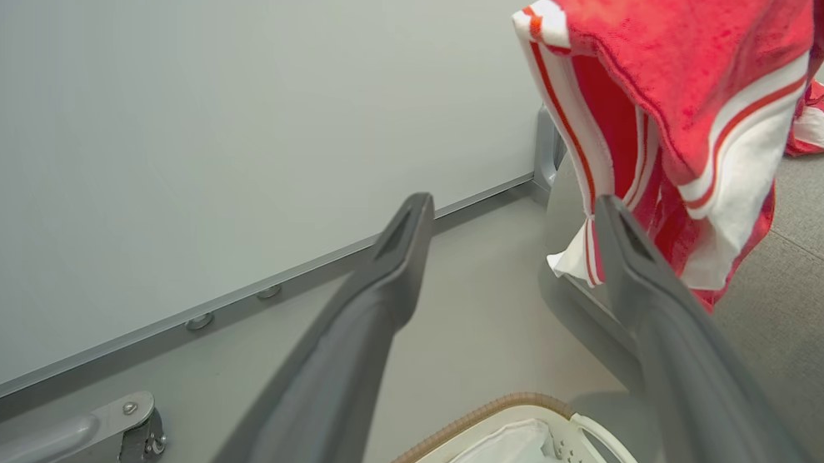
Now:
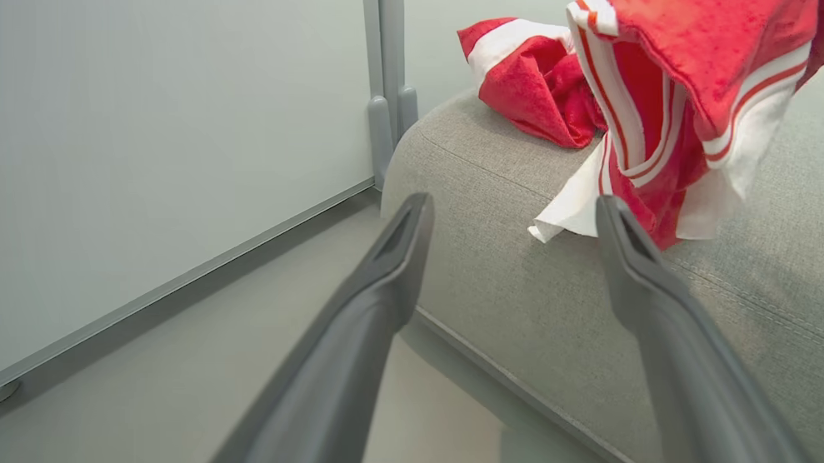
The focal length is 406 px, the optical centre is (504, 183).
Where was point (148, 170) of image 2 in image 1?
[383, 147]
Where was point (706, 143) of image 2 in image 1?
moved
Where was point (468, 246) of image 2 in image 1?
hidden
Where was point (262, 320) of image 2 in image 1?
[437, 275]
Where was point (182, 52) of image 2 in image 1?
[418, 62]
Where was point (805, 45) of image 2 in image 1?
moved
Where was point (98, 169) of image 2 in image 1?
[355, 142]
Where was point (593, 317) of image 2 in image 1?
[740, 302]
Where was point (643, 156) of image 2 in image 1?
moved
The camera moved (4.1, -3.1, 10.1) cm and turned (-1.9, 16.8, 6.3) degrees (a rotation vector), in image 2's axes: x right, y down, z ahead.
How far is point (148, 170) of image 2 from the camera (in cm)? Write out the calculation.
Match in image 1: (383, 147)
Lens distortion: too large to triangulate
Depth by eye ~ 45.4 cm
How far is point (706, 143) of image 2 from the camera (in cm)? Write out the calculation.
Match in image 1: it moved, so can't triangulate
Depth by eye ~ 15.2 cm
